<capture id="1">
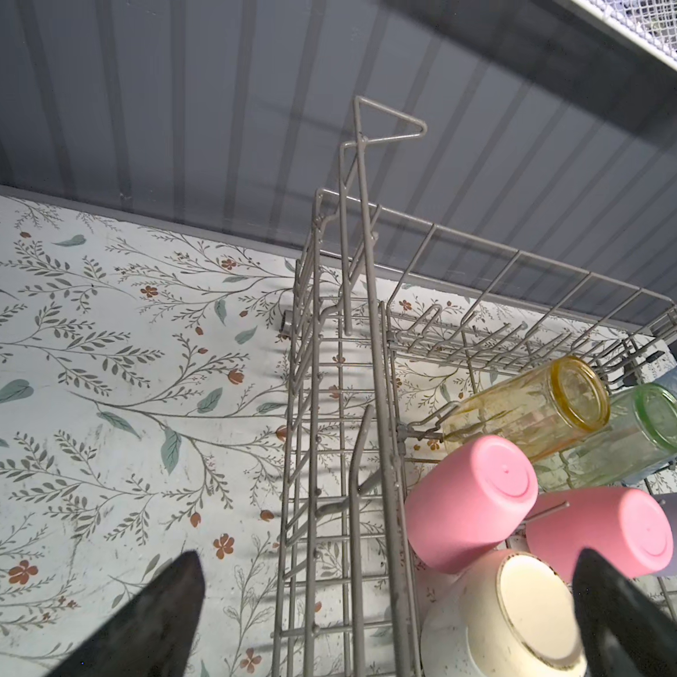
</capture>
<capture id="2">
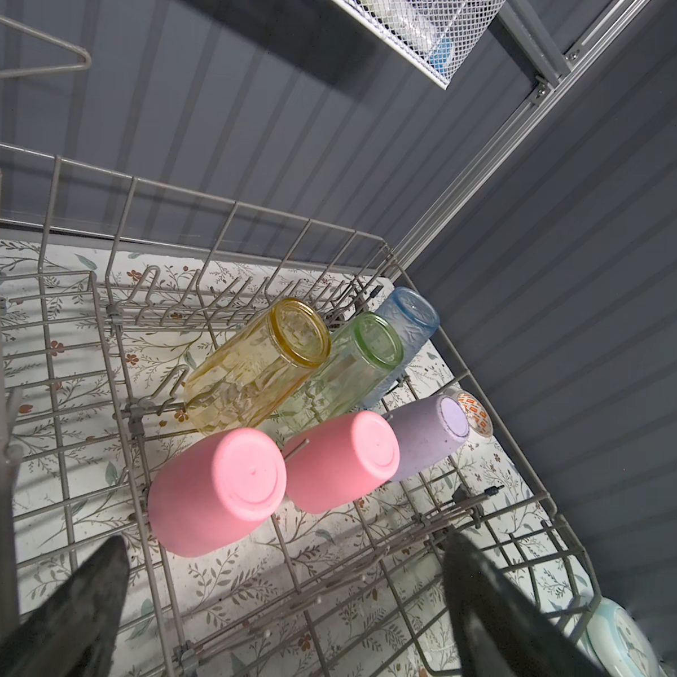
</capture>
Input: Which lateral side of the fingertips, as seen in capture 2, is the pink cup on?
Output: left
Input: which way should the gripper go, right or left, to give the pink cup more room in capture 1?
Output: left
